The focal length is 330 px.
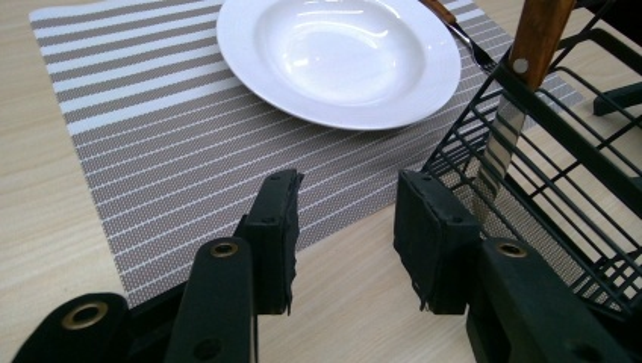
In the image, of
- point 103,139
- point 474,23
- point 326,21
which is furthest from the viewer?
point 474,23

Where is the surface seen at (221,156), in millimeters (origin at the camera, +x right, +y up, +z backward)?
(-73, 19, -243)

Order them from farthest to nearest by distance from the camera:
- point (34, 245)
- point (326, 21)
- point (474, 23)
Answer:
point (474, 23) > point (326, 21) > point (34, 245)

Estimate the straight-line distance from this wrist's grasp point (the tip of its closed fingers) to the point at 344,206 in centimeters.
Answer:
12.4

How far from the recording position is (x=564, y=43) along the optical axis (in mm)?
155

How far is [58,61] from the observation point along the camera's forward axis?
0.872ft

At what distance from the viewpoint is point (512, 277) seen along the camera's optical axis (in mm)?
61

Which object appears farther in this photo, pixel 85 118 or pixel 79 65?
pixel 79 65

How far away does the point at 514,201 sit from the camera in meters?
0.262

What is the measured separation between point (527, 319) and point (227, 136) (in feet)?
0.765

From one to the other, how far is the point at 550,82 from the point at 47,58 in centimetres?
47.6

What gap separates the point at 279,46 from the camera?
0.297m

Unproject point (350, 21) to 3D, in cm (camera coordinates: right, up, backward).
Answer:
(2.9, 16.0, -32.8)

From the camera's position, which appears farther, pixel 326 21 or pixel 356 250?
pixel 326 21

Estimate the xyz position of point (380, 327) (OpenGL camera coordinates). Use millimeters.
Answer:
(36, -89, -200)

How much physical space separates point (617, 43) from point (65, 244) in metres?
0.318

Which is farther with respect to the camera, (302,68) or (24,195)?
(302,68)

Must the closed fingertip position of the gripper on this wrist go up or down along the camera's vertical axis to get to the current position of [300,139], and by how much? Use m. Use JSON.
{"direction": "up", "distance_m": 0.041}

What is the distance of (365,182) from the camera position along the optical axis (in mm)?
250

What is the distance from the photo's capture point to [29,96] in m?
0.246

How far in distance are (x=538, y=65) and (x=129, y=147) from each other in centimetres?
24.8

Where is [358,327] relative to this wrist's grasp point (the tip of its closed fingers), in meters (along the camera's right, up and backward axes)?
(0.013, -0.081, -0.085)

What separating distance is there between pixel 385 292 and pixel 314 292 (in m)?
0.046

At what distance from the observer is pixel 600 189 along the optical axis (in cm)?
28.2

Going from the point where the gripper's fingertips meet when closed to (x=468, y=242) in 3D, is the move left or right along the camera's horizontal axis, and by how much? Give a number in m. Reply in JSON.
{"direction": "right", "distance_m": 0.023}

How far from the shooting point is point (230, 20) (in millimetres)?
272

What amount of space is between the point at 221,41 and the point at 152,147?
0.317 feet
